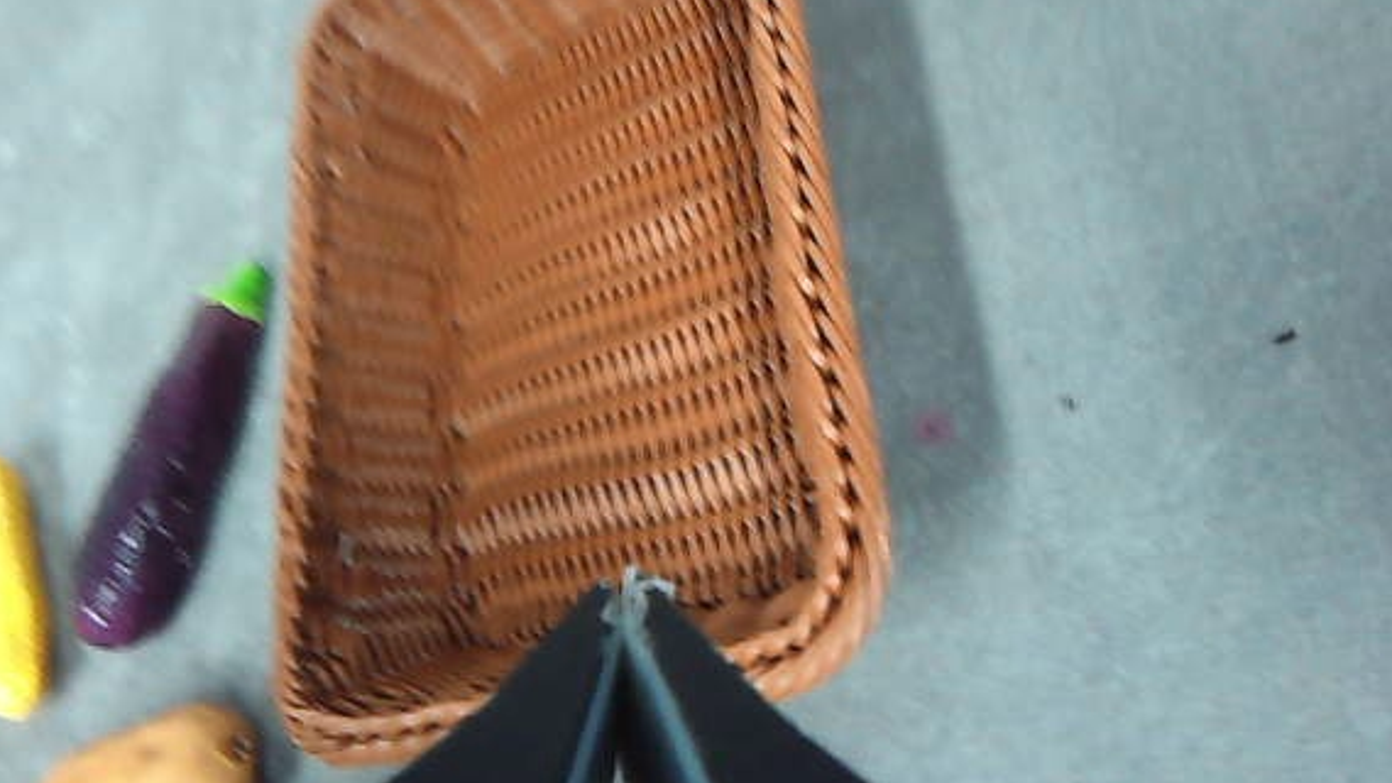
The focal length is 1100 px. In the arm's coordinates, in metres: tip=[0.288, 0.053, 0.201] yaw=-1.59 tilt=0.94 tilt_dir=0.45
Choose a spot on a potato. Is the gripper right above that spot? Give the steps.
Potato: pixel (184, 764)
Where the gripper would land: (1015, 767)
Error right in the picture ≈ -0.270 m
Error up in the picture ≈ 0.009 m
Picture right, in the arm's axes = (cos(yaw), sin(yaw)) = (cos(-1.59), sin(-1.59)) = (-0.019, -1.000)
Picture up, in the arm's axes = (-sin(yaw), cos(yaw)) = (1.000, -0.019)
Move = error right × picture right + error up × picture up = -0.270 × (-0.019, -1.000) + 0.009 × (1.000, -0.019) = (0.014, 0.270) m
Target = tip + move = (0.288, 0.053) + (0.014, 0.270) = (0.302, 0.323) m
Distance to move = √(0.014² + 0.270²) = 0.270 m
Lined up (within 0.02 m)? 0.270 ≥ 0.02, so no
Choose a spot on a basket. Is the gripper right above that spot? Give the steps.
Basket: pixel (576, 360)
Where the gripper would land: (1015, 767)
Error right in the picture ≈ -0.120 m
Error up in the picture ≈ 0.132 m
Picture right, in the arm's axes = (cos(yaw), sin(yaw)) = (cos(-1.59), sin(-1.59)) = (-0.019, -1.000)
Picture up, in the arm's axes = (-sin(yaw), cos(yaw)) = (1.000, -0.019)
Move = error right × picture right + error up × picture up = -0.120 × (-0.019, -1.000) + 0.132 × (1.000, -0.019) = (0.134, 0.117) m
Target = tip + move = (0.288, 0.053) + (0.134, 0.117) = (0.422, 0.170) m
Distance to move = √(0.134² + 0.117²) = 0.178 m
Lined up (within 0.02 m)? 0.178 ≥ 0.02, so no
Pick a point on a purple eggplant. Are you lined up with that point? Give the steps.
Purple eggplant: pixel (145, 539)
Where the gripper would land: (1015, 767)
Error right in the picture ≈ -0.320 m
Error up in the picture ≈ 0.098 m
Picture right, in the arm's axes = (cos(yaw), sin(yaw)) = (cos(-1.59), sin(-1.59)) = (-0.019, -1.000)
Picture up, in the arm's axes = (-sin(yaw), cos(yaw)) = (1.000, -0.019)
Move = error right × picture right + error up × picture up = -0.320 × (-0.019, -1.000) + 0.098 × (1.000, -0.019) = (0.104, 0.318) m
Target = tip + move = (0.288, 0.053) + (0.104, 0.318) = (0.392, 0.371) m
Distance to move = √(0.104² + 0.318²) = 0.335 m
Lined up (within 0.02 m)? 0.335 ≥ 0.02, so no
